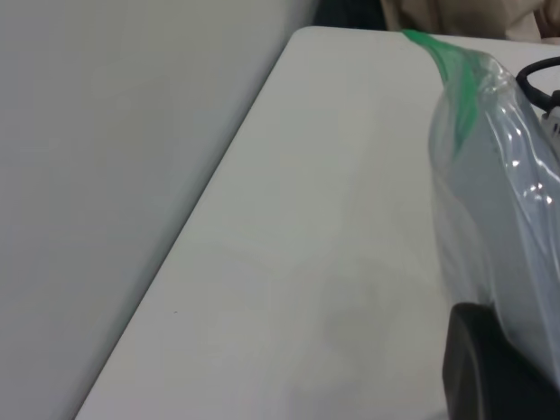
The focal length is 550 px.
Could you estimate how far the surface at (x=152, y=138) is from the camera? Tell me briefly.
Maybe 0.494 meters.
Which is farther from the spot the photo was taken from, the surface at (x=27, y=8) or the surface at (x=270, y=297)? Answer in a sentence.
I think the surface at (x=270, y=297).
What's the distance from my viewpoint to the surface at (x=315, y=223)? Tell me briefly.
About 0.532 meters.
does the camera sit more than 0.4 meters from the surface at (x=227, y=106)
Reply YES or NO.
YES.
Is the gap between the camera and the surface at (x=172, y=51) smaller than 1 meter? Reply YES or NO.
YES.
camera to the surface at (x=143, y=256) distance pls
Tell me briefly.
Around 0.505 meters.
